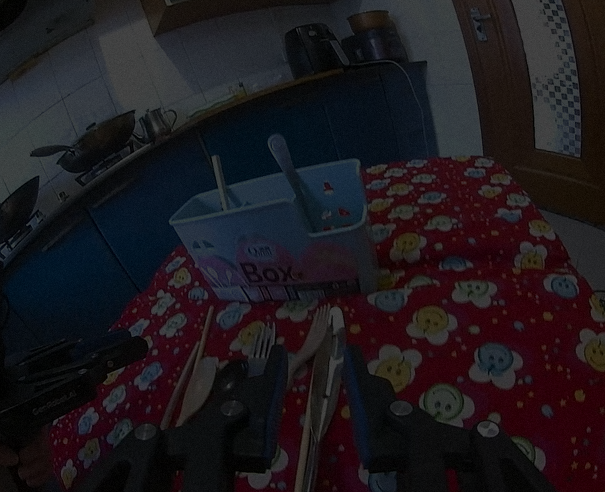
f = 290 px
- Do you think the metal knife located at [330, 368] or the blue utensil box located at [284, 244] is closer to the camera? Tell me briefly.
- The closer one is the metal knife.
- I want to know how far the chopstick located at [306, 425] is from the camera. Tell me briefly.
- 164 millimeters, roughly.
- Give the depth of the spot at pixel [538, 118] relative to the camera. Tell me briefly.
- Depth: 927 millimeters.
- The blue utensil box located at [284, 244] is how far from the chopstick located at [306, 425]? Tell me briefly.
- It comes to 146 millimeters.
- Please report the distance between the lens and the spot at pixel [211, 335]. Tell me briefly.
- 280 millimeters or so.
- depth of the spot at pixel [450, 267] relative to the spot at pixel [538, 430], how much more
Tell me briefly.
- 169 millimeters.
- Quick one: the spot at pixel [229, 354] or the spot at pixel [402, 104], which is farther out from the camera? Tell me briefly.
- My answer is the spot at pixel [402, 104].
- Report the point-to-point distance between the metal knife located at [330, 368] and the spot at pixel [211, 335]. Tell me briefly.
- Around 140 millimeters, point to point.
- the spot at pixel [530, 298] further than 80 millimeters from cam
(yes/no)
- yes
